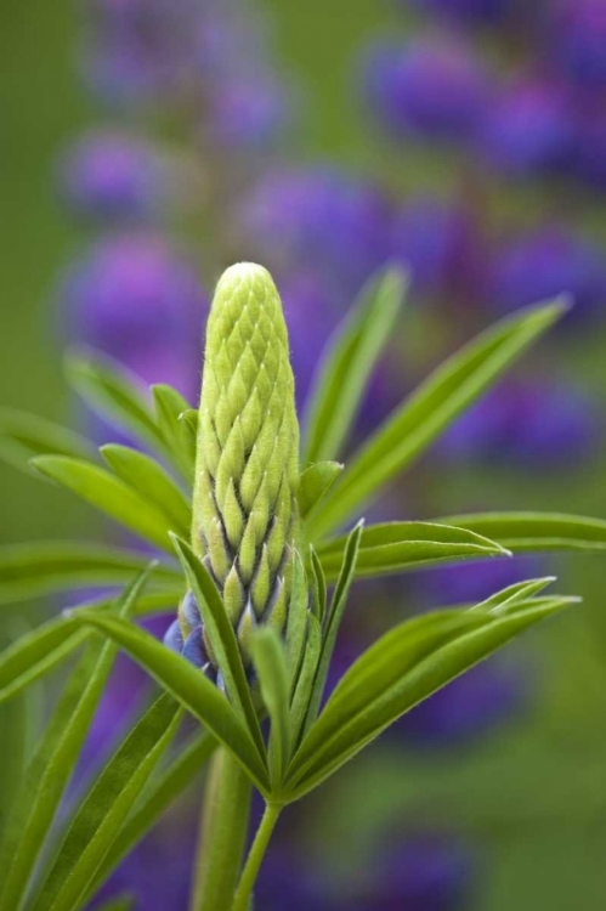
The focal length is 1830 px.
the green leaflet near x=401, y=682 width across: 0.4 inches
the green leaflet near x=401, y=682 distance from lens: 10.5 inches
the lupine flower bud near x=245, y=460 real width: 0.6 inches
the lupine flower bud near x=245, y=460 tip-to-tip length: 2.4 inches
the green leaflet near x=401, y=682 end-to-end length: 2.0 inches
